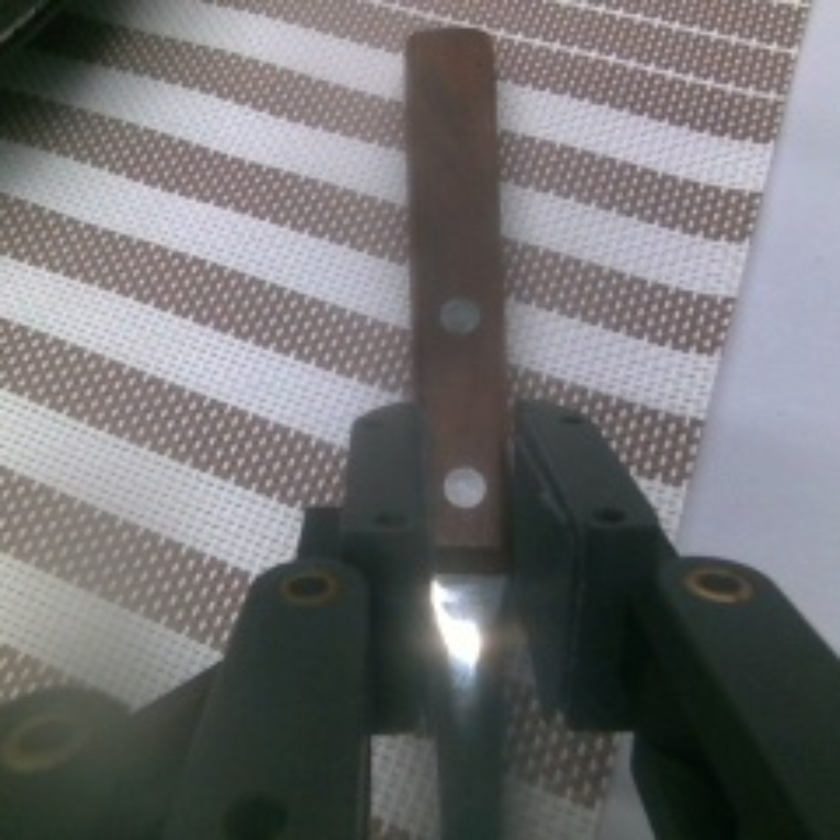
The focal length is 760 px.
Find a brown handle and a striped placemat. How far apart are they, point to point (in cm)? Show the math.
Brown handle: pixel (456, 295), depth ≈ 10.0 cm
Striped placemat: pixel (36, 341), depth ≈ 12.7 cm
Offset in the image plane ≈ 6.8 cm
Depth offset = 12.7 - 10.0 = 2.7 cm
Total distance = √(offset in the image plane² + depth offset²) = √(6.8² + 2.7²) = 7.3 cm
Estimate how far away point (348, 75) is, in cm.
14.6
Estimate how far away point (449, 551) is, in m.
0.09
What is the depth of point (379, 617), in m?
0.07
